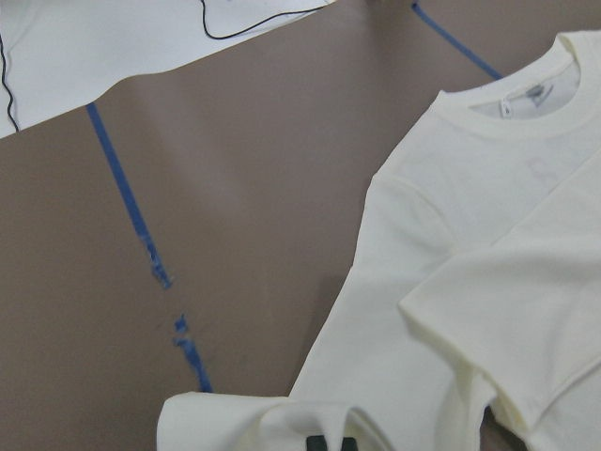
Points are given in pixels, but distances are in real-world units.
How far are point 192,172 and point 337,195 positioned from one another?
14.4 cm

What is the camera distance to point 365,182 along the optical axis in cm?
40.9

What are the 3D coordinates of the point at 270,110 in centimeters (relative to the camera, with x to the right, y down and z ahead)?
(-3.2, -12.6, 46.6)

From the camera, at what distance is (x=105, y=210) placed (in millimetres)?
409

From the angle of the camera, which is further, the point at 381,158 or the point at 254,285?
the point at 381,158

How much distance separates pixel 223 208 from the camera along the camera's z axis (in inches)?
15.85

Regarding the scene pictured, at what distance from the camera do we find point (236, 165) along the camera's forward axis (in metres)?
0.43

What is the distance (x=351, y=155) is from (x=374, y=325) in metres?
0.17

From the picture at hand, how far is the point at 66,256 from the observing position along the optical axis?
385 mm

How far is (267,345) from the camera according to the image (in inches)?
13.14

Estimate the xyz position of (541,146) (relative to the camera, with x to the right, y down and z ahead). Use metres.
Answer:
(0.230, -0.078, 0.418)

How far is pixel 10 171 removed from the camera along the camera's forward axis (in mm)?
442

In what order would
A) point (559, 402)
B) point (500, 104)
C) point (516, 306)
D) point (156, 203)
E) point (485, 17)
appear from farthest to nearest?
point (485, 17) > point (500, 104) > point (156, 203) > point (516, 306) > point (559, 402)

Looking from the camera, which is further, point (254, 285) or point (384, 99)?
point (384, 99)

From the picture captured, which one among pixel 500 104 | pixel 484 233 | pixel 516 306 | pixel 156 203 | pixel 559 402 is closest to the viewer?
pixel 559 402

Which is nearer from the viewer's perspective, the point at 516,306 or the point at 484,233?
the point at 516,306

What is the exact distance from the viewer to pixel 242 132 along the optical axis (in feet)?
1.48

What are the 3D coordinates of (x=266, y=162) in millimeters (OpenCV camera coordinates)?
(-34, -65, 429)

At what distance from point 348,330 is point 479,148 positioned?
0.22 metres

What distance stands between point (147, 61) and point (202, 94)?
0.894 feet

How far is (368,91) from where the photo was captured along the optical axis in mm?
472

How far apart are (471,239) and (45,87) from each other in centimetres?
66.0

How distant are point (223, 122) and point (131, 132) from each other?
0.10 metres
